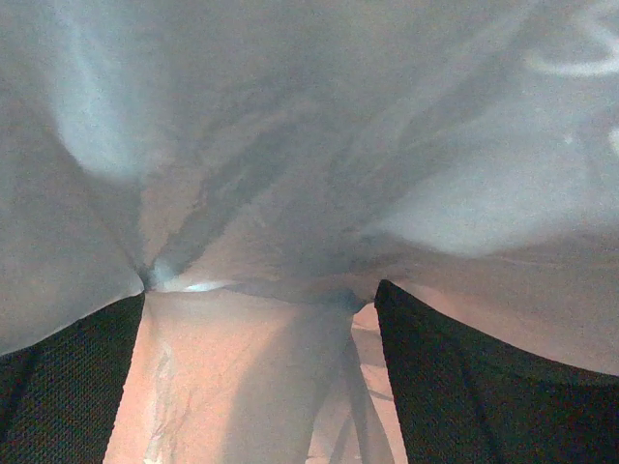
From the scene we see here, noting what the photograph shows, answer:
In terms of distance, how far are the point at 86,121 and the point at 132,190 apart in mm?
24

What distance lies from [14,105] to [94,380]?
7.4 cm

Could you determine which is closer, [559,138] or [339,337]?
[559,138]

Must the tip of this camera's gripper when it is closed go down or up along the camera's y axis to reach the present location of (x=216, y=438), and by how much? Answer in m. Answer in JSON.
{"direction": "down", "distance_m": 0.056}

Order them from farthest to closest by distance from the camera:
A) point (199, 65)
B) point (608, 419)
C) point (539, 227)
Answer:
1. point (539, 227)
2. point (199, 65)
3. point (608, 419)

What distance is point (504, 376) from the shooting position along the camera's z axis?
68 millimetres

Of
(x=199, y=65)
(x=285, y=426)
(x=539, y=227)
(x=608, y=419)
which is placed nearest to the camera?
(x=608, y=419)

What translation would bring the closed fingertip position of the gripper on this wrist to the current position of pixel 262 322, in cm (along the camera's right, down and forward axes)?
(0.1, 1.5, 0.7)

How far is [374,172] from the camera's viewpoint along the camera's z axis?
0.12m

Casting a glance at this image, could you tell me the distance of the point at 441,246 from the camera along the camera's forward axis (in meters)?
0.13

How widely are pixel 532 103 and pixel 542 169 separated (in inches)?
0.74

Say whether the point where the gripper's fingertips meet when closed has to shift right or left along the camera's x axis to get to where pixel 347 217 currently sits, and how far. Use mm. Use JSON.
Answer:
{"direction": "right", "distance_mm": 30}

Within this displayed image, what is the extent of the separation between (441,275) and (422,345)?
0.148 feet

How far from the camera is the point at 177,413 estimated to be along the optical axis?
0.15 metres

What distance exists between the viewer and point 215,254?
14.3 cm

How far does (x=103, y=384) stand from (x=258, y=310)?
6.1cm

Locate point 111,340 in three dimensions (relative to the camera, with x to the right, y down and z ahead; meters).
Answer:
(-0.057, 0.031, 0.114)

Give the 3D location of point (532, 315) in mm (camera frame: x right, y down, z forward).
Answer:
(77, 29, 150)

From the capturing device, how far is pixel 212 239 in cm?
13.8

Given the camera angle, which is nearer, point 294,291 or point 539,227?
point 539,227

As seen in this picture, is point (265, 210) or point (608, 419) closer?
point (608, 419)

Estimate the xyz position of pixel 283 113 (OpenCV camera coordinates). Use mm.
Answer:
(-7, -31, 108)

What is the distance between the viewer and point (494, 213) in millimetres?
124

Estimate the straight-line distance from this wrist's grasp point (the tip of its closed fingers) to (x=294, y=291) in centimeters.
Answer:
1.5

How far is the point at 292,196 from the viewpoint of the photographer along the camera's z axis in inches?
4.98

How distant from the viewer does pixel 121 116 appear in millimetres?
104

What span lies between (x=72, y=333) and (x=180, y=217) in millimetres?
49
